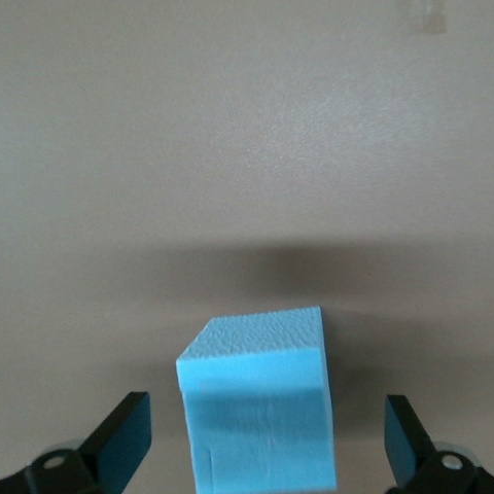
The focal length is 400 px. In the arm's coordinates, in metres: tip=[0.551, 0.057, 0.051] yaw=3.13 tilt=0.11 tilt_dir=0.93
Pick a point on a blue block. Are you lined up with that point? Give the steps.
Blue block: pixel (257, 412)
Spot straight below the gripper: (269, 402)
Error right in the picture ≈ -0.003 m
Error up in the picture ≈ 0.005 m, ignoring height (the point only appears below the landing spot because of the viewpoint)
Picture right, in the arm's axes = (cos(yaw), sin(yaw)) = (cos(3.13), sin(3.13)) = (-1.000, 0.012)
Picture up, in the arm's axes = (-sin(yaw), cos(yaw)) = (-0.012, -1.000)
Move = error right * picture right + error up * picture up = -0.003 * (-1.000, 0.012) + 0.005 * (-0.012, -1.000) = (0.003, -0.005) m
New position = tip + move = (0.551, 0.057) + (0.003, -0.005) = (0.554, 0.052) m
Distance to move = sqrt(0.003^2 + (-0.005)^2) = 0.006 m
Lined up (within 0.02 m)? 0.006 < 0.02, so yes
